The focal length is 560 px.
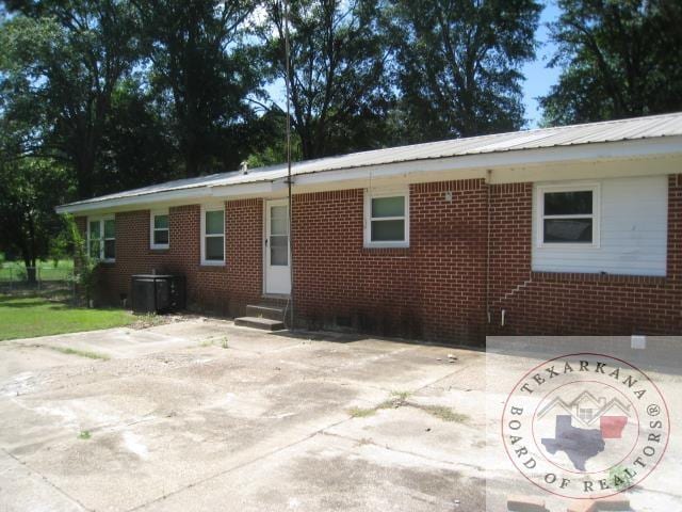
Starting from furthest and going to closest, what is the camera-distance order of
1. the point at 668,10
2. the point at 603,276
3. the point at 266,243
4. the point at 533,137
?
the point at 668,10 → the point at 266,243 → the point at 533,137 → the point at 603,276

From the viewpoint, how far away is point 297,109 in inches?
1236

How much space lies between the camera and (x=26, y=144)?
84.9 feet

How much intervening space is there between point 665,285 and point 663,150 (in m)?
1.79

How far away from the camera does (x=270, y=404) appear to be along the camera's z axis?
19.1ft

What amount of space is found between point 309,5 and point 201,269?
856 inches

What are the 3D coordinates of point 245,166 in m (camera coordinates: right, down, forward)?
(-2.60, -2.42, 15.34)

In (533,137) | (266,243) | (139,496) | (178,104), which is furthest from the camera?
(178,104)

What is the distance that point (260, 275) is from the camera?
12.3 meters

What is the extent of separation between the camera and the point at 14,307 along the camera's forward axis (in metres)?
16.5

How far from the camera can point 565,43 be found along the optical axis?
88.0ft

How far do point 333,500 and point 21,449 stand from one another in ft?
9.31

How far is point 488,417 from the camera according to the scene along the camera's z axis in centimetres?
521

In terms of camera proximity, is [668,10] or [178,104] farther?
[178,104]

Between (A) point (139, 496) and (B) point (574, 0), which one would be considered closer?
(A) point (139, 496)

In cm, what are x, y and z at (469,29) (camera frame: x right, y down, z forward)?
(627, -1106, 2752)

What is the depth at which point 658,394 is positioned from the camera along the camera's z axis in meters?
5.78

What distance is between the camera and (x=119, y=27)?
85.3 ft

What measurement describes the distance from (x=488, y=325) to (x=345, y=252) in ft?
10.2

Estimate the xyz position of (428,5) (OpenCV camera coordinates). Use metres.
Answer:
(4.30, -12.23, 27.58)

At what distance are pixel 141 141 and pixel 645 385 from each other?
88.0 feet

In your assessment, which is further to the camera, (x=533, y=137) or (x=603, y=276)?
(x=533, y=137)

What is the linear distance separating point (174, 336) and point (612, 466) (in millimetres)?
7982
